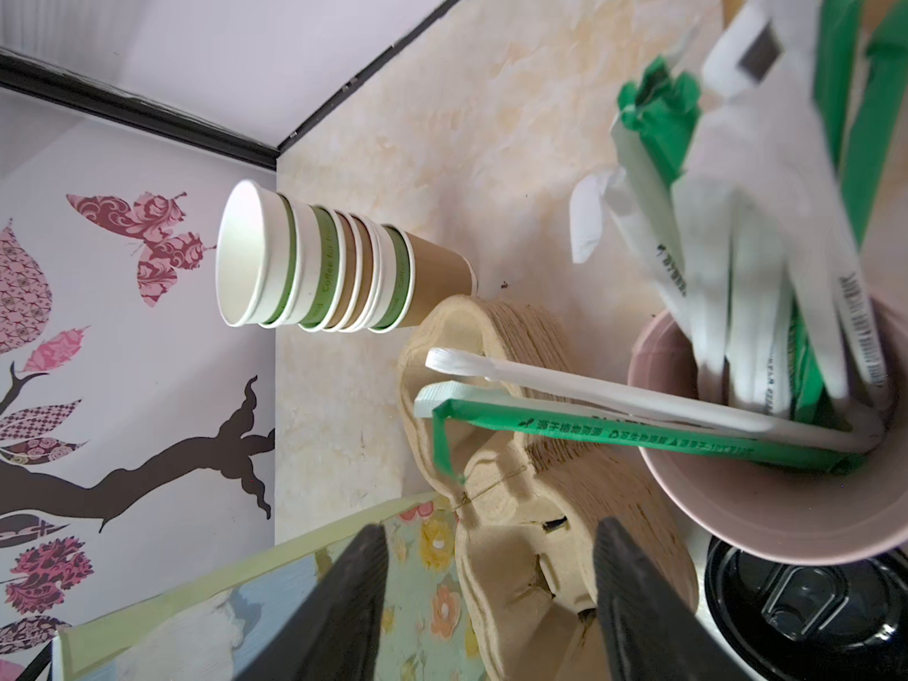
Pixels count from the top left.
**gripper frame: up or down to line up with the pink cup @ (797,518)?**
down

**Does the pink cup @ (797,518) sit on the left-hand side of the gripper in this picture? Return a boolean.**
false

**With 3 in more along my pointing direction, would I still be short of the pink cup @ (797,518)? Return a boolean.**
false

